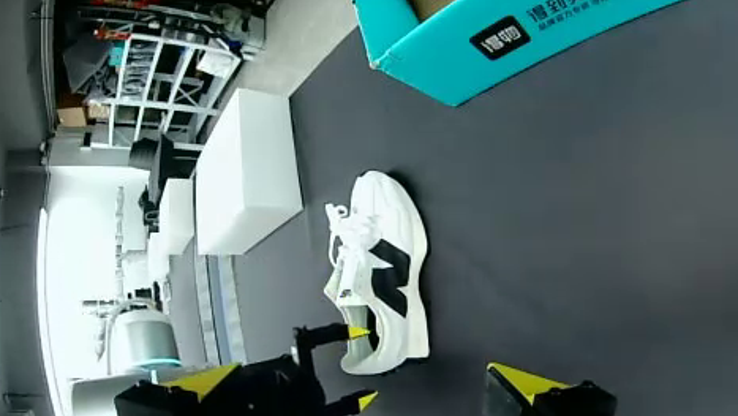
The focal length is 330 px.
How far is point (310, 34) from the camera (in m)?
2.12
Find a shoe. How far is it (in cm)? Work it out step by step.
Pixel: (376, 238)
Opposite edges: (374, 171), (377, 372)
Span in the image = √((377 - 374)² + (372 - 171)²) = 201 px
Real span ≈ 28.3 cm
Depth = focal length · real span / span in the image = 330 · 28.3 / 201 = 46.5 cm
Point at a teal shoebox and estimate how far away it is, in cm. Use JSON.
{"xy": [552, 2], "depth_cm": 22.1}
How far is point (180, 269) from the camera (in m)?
1.81
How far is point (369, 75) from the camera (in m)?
0.55
